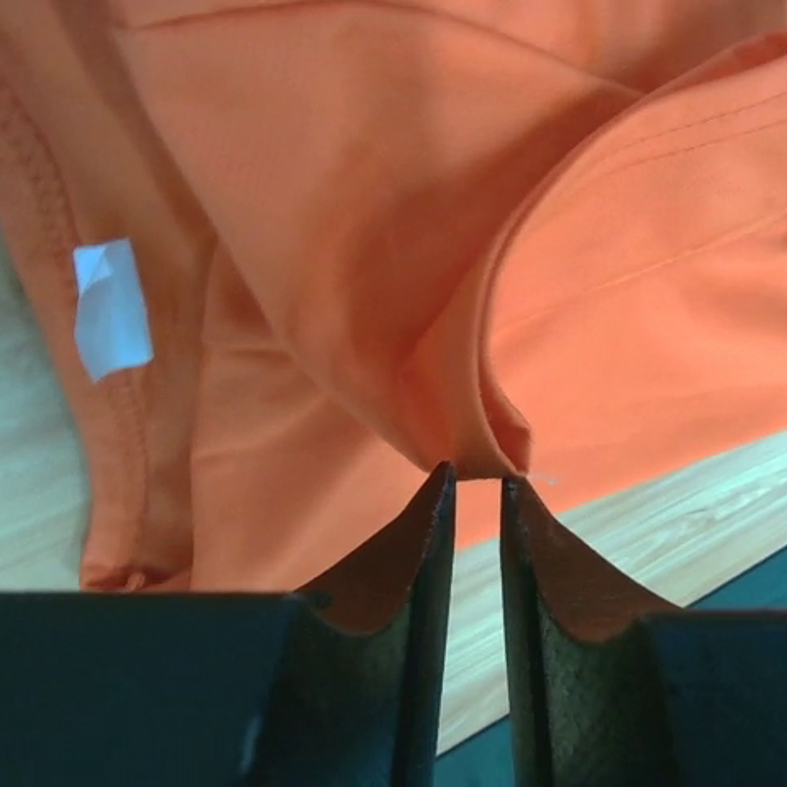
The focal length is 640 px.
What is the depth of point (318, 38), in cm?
11.1
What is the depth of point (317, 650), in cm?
3.8
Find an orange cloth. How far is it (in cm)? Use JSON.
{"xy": [632, 222], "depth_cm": 16.8}
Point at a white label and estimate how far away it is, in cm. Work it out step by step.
Location: (112, 332)
Edge pixels: (96, 247), (119, 369)
Size in pixels = sqrt((119 - 96)^2 + (369 - 247)^2) = 124 px
Real size: about 2.4 cm
Depth = focal length * real size / size in pixels = 640 * 2.4 / 124 = 12.4 cm
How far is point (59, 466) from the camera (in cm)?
15.0
